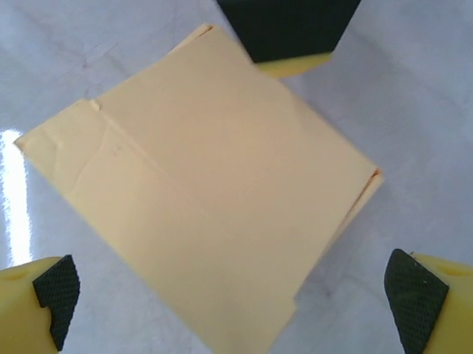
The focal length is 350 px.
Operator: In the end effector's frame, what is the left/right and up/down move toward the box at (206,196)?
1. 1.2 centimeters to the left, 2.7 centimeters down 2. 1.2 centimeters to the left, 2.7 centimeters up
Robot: 1.
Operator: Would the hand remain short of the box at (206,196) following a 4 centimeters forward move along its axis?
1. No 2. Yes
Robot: 2.
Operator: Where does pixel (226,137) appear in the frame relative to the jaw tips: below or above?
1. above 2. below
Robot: 1.
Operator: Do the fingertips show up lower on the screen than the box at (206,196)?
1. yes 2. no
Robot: 1.
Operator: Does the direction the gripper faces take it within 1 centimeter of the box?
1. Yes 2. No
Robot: 2.
